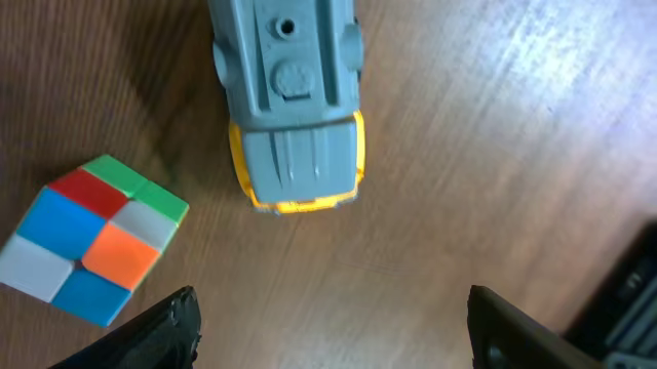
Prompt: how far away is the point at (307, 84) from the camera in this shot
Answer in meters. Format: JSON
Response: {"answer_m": 0.103}

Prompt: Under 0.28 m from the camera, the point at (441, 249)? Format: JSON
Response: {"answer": true}

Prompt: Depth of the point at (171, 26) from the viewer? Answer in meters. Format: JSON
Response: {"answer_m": 0.155}

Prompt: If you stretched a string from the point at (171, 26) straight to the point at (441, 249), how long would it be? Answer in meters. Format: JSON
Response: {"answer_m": 0.200}

